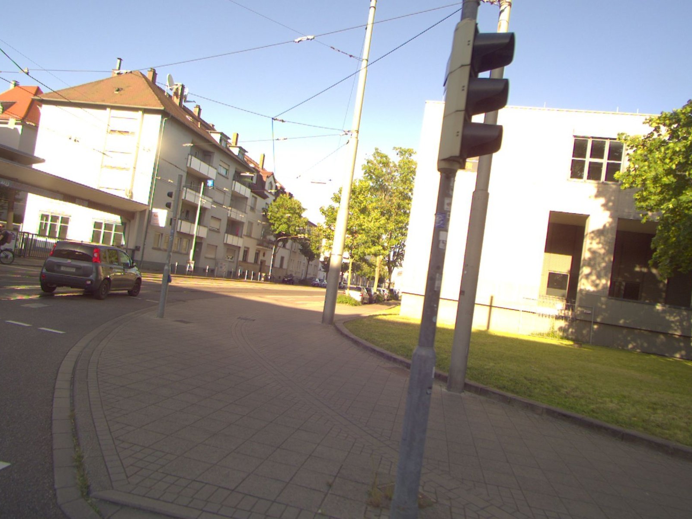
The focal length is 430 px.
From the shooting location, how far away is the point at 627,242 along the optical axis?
2545 cm

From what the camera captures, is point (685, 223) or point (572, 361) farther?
point (572, 361)

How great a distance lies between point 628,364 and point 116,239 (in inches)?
1565

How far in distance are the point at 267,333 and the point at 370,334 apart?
3.10 m

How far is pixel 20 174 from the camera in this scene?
2392cm

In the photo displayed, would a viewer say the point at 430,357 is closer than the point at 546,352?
Yes

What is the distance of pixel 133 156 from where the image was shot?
3448 cm

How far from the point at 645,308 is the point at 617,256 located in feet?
16.7

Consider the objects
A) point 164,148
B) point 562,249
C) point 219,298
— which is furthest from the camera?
point 164,148

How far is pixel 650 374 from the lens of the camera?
11496mm

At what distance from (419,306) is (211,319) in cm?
1412

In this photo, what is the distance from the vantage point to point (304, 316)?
16.5 metres

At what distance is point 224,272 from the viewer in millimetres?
42370

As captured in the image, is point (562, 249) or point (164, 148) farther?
point (164, 148)

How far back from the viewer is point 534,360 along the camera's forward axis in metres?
11.2

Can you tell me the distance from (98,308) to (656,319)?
2391 cm

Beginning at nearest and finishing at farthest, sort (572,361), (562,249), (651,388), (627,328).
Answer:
(651,388) → (572,361) → (627,328) → (562,249)

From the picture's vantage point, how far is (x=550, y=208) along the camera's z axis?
22.4 m

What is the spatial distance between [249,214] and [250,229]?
83.7 inches

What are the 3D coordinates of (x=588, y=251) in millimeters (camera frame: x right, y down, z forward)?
(12410, -393, 21894)

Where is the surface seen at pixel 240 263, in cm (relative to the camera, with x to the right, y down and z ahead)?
(-1281, 48, 5168)

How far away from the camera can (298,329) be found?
12.6 meters

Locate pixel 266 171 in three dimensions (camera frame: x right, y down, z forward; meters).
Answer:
(-13.03, -13.85, 69.91)
